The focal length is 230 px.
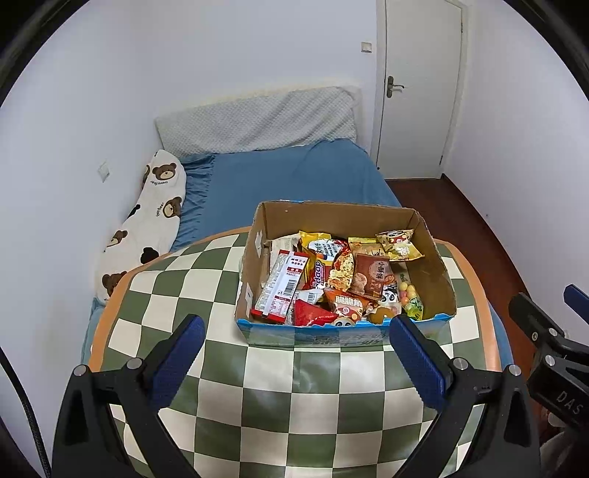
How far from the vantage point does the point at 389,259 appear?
41.5 centimetres

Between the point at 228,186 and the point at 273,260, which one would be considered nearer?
the point at 273,260

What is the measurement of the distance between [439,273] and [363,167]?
115.4 cm

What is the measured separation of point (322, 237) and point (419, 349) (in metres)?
0.420

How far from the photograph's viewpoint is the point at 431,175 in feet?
6.708

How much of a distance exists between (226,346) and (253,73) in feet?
5.464

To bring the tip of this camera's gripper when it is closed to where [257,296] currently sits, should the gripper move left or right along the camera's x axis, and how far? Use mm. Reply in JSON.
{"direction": "left", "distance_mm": 71}

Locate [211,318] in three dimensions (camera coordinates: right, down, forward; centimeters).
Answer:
(-15.6, 12.8, 38.4)

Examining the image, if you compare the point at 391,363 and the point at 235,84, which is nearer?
the point at 391,363

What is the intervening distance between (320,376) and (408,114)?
205.2cm

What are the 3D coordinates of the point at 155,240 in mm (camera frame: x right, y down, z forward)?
(-700, -44, 974)

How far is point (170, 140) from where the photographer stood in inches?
56.18

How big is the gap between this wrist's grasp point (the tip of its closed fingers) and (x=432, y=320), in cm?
25.7

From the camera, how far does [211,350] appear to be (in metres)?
0.350

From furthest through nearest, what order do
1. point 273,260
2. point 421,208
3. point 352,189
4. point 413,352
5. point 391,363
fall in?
point 421,208 → point 352,189 → point 273,260 → point 391,363 → point 413,352

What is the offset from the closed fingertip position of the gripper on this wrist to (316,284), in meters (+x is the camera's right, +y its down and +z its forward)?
(0.037, 0.029, 0.270)

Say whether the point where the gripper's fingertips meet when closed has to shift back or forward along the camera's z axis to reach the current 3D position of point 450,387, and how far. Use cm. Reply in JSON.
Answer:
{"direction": "back", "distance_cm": 7.6}

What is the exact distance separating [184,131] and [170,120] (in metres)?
0.155

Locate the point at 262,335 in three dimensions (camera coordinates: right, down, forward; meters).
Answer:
(-0.049, 0.126, 0.311)

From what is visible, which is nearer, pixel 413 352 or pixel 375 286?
pixel 413 352

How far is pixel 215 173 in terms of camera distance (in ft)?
4.548

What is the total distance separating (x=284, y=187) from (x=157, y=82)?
4.331ft

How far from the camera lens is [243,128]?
1459 mm

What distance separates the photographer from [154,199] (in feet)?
3.679

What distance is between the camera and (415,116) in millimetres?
1528

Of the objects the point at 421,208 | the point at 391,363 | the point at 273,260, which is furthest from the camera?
the point at 421,208

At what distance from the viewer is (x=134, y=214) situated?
41.03 inches
